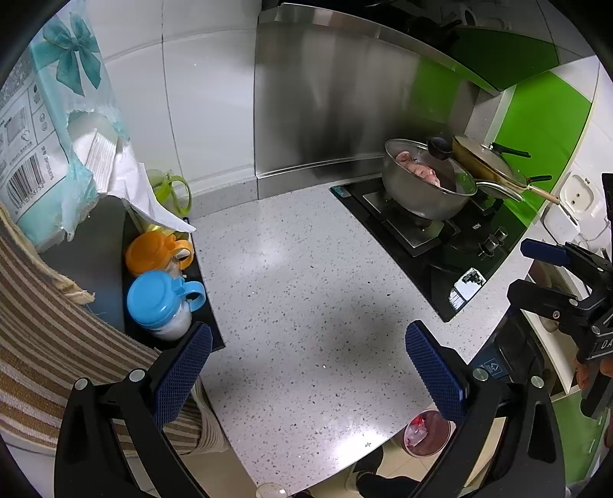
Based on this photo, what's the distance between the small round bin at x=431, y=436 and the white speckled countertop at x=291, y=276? About 94.0 cm
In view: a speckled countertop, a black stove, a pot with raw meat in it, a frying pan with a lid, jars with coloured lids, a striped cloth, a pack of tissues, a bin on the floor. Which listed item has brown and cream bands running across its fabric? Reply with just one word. Cloth
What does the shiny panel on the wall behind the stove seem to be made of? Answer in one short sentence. It seems to be made of stainless steel.
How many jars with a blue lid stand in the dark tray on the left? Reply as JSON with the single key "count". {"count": 1}
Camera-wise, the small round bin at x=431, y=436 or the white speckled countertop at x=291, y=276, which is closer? The white speckled countertop
